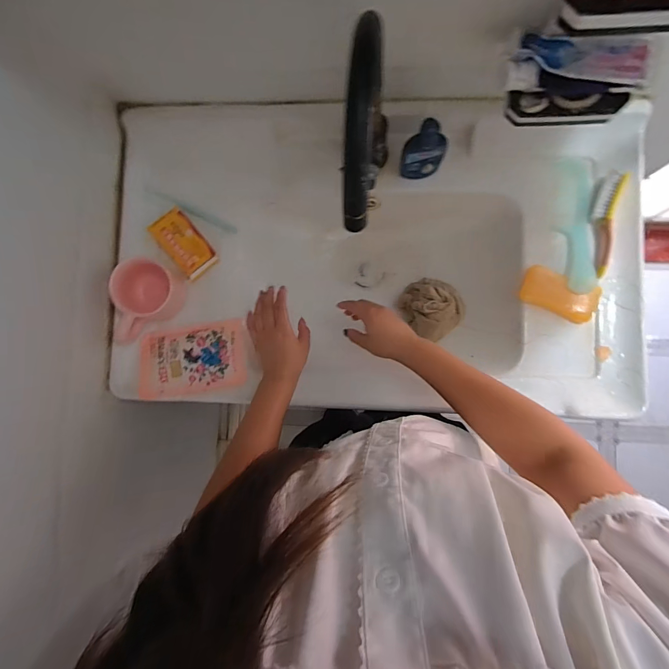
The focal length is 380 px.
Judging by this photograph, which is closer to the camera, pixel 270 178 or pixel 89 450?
pixel 89 450

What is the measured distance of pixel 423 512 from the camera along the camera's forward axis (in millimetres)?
237

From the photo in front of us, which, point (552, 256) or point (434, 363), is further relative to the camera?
point (552, 256)

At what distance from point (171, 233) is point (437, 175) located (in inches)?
17.60

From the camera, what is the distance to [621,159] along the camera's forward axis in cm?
58.0

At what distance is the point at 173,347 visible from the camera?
23.47 inches

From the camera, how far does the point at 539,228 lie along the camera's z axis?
59.0 cm

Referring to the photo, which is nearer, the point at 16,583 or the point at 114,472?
the point at 16,583

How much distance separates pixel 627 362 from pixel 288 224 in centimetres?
57.4

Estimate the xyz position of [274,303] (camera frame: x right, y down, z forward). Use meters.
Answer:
(-0.085, -0.044, 0.536)

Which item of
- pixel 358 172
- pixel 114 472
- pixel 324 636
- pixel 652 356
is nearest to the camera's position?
pixel 324 636

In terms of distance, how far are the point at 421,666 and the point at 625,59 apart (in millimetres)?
596

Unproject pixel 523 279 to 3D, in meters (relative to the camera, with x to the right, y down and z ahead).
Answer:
(0.296, -0.086, 0.593)

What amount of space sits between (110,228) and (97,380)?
0.765ft

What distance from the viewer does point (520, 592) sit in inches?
7.28

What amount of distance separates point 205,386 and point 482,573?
481mm

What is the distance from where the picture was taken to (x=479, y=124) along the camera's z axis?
1.897ft

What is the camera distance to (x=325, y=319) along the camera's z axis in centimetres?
70.9

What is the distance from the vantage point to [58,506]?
0.499m

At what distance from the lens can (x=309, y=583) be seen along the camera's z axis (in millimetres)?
197

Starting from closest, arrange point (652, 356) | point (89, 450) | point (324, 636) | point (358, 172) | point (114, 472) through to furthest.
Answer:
1. point (324, 636)
2. point (358, 172)
3. point (89, 450)
4. point (114, 472)
5. point (652, 356)

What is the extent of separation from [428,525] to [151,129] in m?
0.674

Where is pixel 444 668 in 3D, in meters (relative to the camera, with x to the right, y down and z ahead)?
(0.049, 0.148, 0.168)
